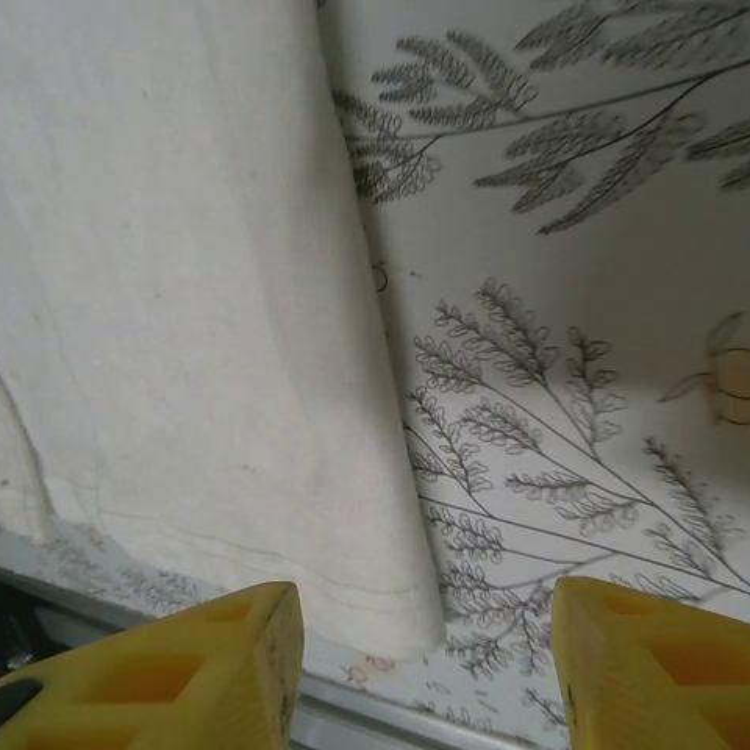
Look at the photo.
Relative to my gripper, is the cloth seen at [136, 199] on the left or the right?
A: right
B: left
B
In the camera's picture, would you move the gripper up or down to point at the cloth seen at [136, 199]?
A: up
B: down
A
